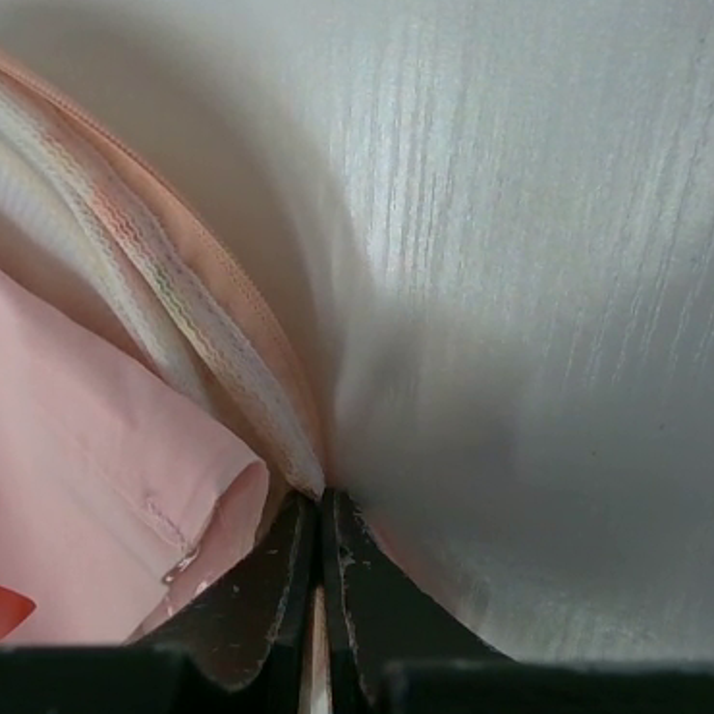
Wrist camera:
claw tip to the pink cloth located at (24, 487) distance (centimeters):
6
